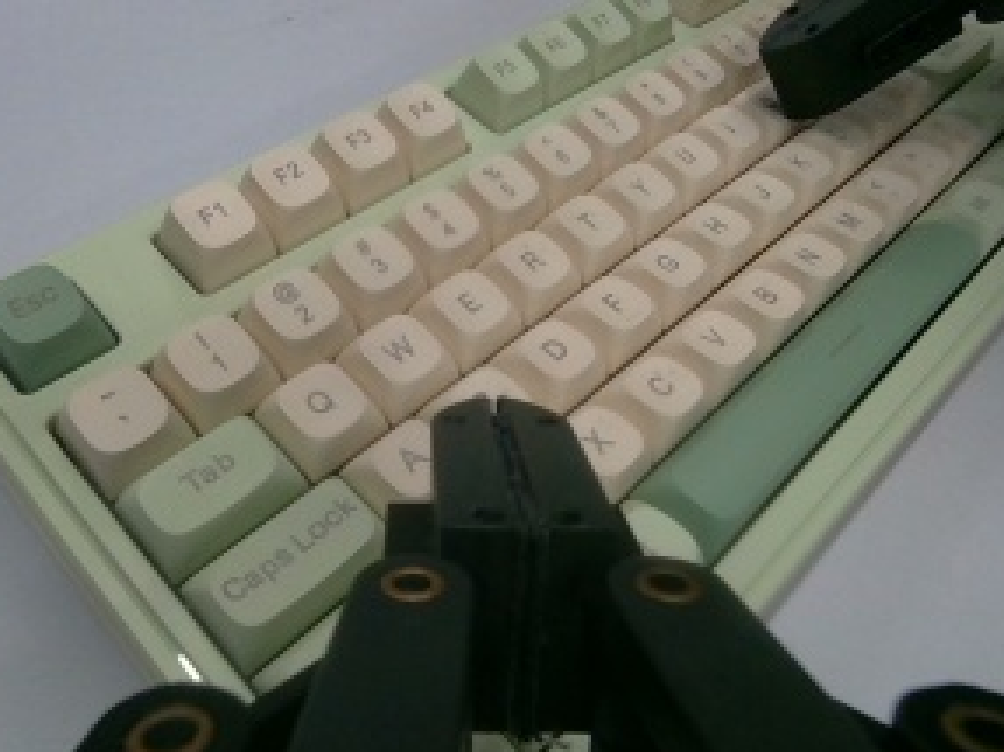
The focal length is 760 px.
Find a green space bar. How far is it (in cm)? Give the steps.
Pixel: (743, 449)
Edge pixels: (785, 350), (848, 406)
Apparent size = √((848 − 785)² + (406 − 350)²) = 84 px
True size ≈ 1.6 cm
Depth = focal length × true size ÷ apparent size = 760 × 1.6 ÷ 84 = 14.5 cm
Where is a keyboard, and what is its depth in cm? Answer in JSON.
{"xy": [564, 236], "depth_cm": 16.6}
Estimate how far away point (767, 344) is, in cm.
15.8
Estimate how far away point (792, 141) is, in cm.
19.5
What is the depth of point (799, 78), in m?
0.185
